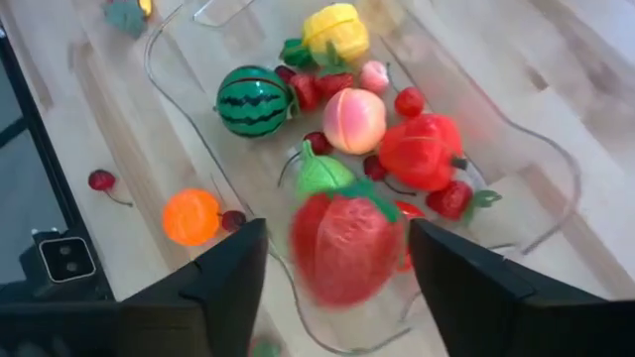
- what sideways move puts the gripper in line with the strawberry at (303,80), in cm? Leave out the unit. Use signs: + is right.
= -2.2
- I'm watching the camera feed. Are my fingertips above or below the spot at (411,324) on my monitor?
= above
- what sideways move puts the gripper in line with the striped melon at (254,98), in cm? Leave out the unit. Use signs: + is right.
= -6.1
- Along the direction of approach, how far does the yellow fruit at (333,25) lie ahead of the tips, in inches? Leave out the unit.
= 7.7
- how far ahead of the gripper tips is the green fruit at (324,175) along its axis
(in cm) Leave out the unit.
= 14.0
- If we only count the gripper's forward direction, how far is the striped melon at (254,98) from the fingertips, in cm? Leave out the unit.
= 17.3
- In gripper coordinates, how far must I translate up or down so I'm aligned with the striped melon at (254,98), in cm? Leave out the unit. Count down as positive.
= -2.3
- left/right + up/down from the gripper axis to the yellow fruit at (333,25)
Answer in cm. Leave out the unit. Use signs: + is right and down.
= 0.4, -8.0
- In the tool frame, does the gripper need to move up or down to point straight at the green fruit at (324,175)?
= down
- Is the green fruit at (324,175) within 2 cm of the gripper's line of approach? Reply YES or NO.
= NO
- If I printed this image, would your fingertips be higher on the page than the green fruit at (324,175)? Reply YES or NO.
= NO
